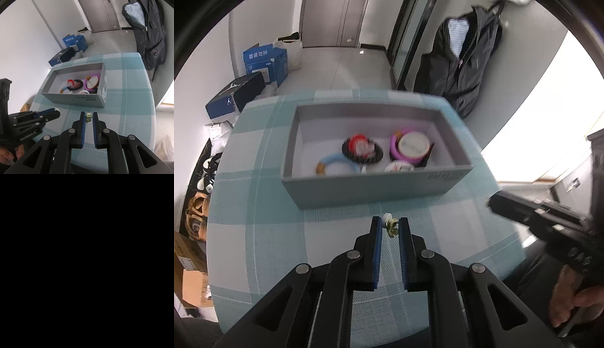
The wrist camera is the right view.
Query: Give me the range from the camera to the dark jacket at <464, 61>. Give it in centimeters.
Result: Approx. 33.7 centimeters
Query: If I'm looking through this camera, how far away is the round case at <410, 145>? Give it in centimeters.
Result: Approx. 20.8 centimeters
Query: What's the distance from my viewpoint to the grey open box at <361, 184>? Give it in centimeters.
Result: Approx. 13.6 centimeters
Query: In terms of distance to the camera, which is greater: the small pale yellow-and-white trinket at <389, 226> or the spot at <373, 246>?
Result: The small pale yellow-and-white trinket at <389, 226>
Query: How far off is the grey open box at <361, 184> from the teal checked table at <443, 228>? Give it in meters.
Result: Approx. 0.114 meters
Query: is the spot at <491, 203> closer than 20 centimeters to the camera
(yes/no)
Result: Yes
